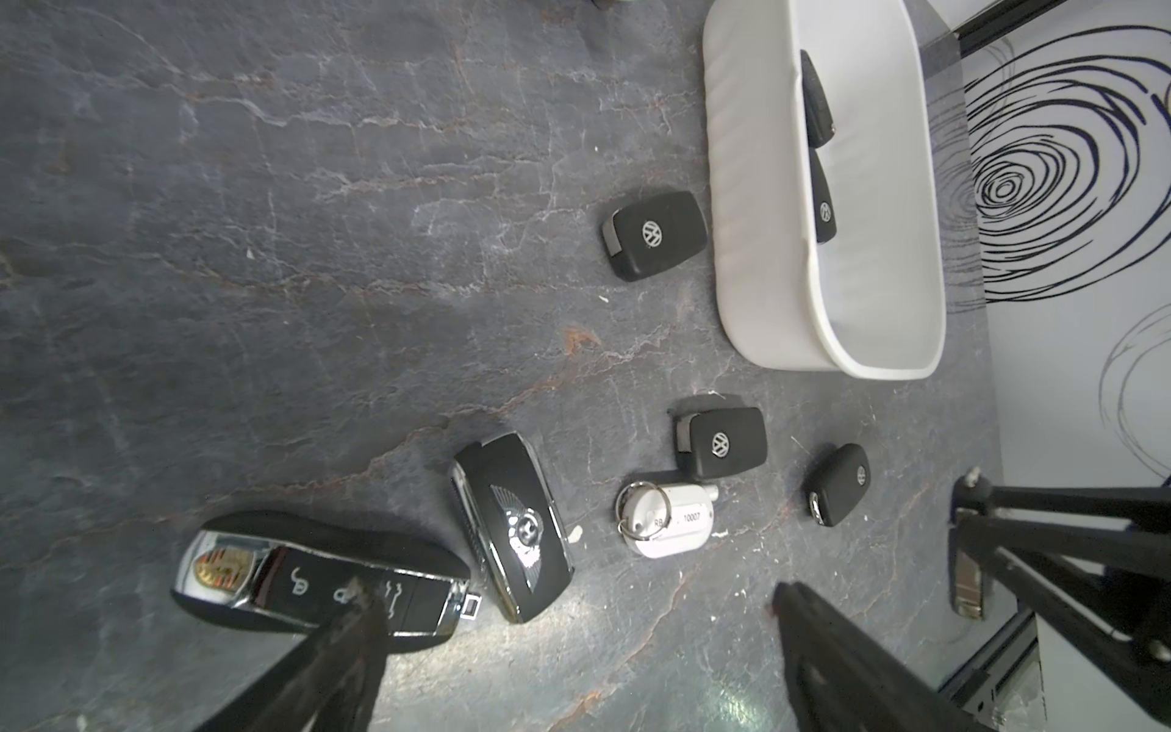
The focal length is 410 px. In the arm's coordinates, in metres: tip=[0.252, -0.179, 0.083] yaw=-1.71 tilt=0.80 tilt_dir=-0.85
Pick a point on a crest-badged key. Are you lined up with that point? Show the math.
Crest-badged key: pixel (316, 571)
Where the gripper would land if lowered vertically: (488, 540)
Offset right in the image ≈ -0.051 m
Offset up in the image ≈ 0.000 m
Image right, in the arm's axes = (cos(yaw), sin(yaw)) = (cos(-1.71), sin(-1.71)) = (-0.139, -0.990)
Image up, in the arm's axes = (-sin(yaw), cos(yaw)) = (0.990, -0.139)
Move = offset right × image right + offset up × image up = -0.051 × (-0.139, -0.990) + 0.000 × (0.990, -0.139) = (0.007, 0.050) m
Target = tip + move = (0.252, -0.179) + (0.007, 0.050) = (0.259, -0.129) m
Length of the move = √(0.007² + 0.050²) = 0.050 m
Lined up (within 0.02 m)? 0.050 ≥ 0.02, so no
